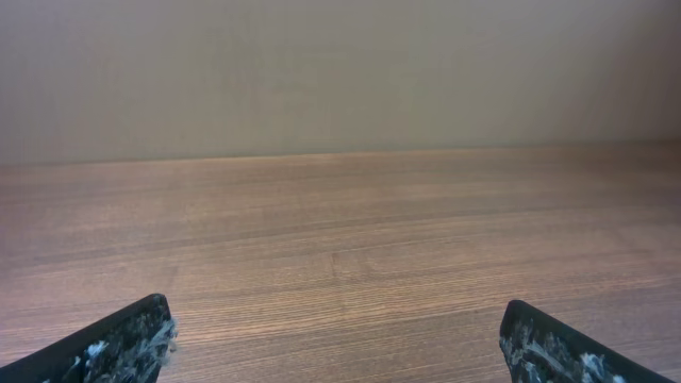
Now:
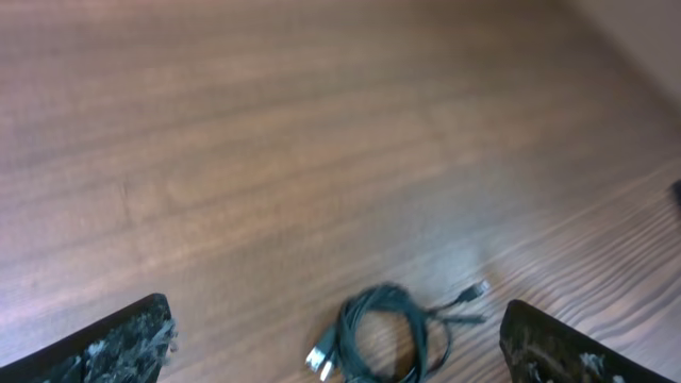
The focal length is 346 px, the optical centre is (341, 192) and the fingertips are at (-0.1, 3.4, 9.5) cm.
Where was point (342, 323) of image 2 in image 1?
out of view
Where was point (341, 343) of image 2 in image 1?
out of view
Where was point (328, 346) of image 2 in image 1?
out of view
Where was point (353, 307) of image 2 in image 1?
out of view
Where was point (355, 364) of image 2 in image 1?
out of view
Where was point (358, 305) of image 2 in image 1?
out of view
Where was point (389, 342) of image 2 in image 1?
out of view
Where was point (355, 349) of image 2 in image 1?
out of view
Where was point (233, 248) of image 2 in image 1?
[429, 316]
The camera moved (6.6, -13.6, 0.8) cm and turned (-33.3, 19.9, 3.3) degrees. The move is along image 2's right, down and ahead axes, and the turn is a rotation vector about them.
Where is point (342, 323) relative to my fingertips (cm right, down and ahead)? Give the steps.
In image 1: out of view, so can't triangulate
Depth ≈ 30.5 cm
Right of the camera = (x - centre x) * depth / focal length = (342 - 341) * 30.5 / 346 = 0.1 cm
Down from the camera = (y - centre y) * depth / focal length = (323 - 192) * 30.5 / 346 = 11.5 cm
Offset = (right, down, depth) - fingertips = (0.1, 11.5, 30.5) - (-0.1, 3.4, 9.5) = (0.2, 8.1, 21.0) cm
Is that point where the fingertips would close? no
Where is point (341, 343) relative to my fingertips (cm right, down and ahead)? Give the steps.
In image 1: out of view, so can't triangulate
Depth ≈ 30.0 cm
Right of the camera = (x - centre x) * depth / focal length = (341 - 341) * 30.0 / 346 = 0.0 cm
Down from the camera = (y - centre y) * depth / focal length = (343 - 192) * 30.0 / 346 = 13.1 cm
Offset = (right, down, depth) - fingertips = (0.0, 13.1, 30.0) - (-0.1, 3.4, 9.5) = (0.1, 9.7, 20.5) cm
Is that point where the fingertips would close? no
